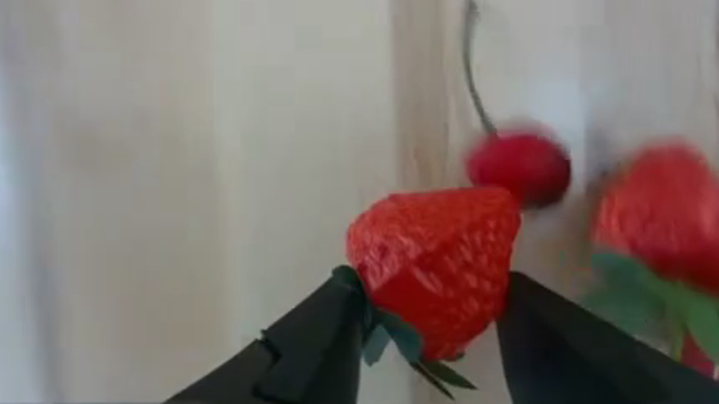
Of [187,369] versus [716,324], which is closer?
[716,324]

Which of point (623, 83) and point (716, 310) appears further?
point (623, 83)

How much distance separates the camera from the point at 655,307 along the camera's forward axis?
0.105 metres

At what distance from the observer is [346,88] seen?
0.138m

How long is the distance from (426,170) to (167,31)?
7.7 centimetres

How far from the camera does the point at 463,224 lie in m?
0.098

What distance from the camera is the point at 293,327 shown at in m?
0.079

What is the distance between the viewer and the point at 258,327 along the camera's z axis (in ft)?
0.462

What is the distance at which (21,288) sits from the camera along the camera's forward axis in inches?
5.85

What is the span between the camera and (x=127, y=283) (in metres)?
0.145

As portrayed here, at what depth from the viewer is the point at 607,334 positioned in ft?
0.247

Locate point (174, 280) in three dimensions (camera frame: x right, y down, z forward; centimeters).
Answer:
(-4.8, 2.0, 14.3)

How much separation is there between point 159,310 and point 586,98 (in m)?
0.121

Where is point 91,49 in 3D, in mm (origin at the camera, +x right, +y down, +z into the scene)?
(-71, -40, 146)

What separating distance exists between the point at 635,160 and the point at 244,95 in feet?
0.322

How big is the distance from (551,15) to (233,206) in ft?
0.303
